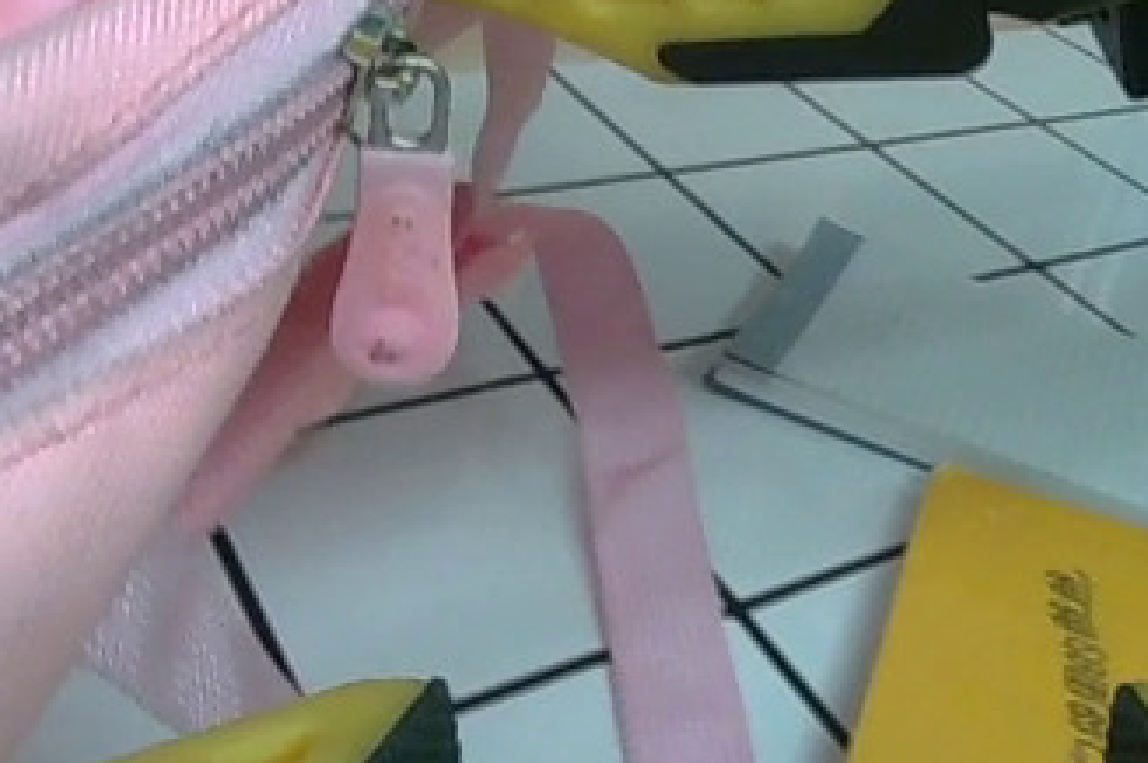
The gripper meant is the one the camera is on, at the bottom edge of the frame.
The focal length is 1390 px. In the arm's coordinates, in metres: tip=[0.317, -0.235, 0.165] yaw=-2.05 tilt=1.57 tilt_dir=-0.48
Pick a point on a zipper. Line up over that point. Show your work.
Zipper: at (390, 78)
Where the gripper would land: below the image
Gap right in the image ≈ -0.044 m
Gap up in the image ≈ 0.067 m
Image right, in the arm's axes = (cos(yaw), sin(yaw)) = (cos(-2.05), sin(-2.05)) = (-0.461, -0.887)
Image up, in the arm's axes = (-sin(yaw), cos(yaw)) = (0.887, -0.461)
Move = gap right · image right + gap up · image up = -0.044 · (-0.461, -0.887) + 0.067 · (0.887, -0.461) = (0.080, 0.008) m
Goal = tip + move = (0.317, -0.235) + (0.080, 0.008) = (0.397, -0.227) m
Distance to move = √(0.080² + 0.008²) = 0.080 m
Lined up to begin with (within 0.02 m)? 0.080 ≥ 0.02, so no
